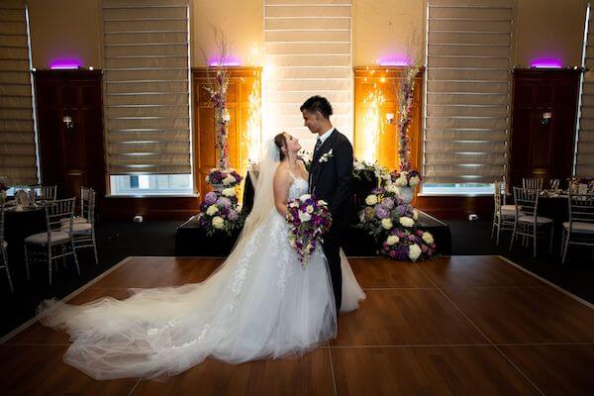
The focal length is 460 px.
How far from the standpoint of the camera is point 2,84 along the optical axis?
9.06m

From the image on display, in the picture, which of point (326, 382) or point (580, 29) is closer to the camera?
point (326, 382)

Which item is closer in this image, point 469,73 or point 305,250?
point 305,250

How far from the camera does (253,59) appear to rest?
358 inches

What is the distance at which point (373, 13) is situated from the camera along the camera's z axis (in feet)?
29.5

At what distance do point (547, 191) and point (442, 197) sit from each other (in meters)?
2.59

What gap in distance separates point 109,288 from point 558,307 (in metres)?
4.34

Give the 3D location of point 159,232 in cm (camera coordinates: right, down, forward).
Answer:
(-238, 59, 805)

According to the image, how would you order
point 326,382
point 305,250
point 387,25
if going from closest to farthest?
point 326,382, point 305,250, point 387,25

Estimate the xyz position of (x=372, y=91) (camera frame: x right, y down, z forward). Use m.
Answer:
(1.48, -2.08, 9.09)

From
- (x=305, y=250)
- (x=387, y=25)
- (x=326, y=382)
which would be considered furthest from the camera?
(x=387, y=25)

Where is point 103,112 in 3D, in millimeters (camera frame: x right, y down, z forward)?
(-3822, -1691, 9164)

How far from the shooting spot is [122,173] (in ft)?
30.6

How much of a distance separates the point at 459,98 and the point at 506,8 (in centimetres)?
191

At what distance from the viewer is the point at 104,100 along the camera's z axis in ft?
30.0

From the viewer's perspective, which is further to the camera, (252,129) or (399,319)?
(252,129)

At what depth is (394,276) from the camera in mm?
5148

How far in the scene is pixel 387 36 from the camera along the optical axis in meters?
9.04

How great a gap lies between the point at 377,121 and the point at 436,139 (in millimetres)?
1234

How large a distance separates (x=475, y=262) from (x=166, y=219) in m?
6.01

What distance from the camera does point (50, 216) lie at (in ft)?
16.7

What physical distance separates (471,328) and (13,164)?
911 cm

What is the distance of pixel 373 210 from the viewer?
6.06 metres
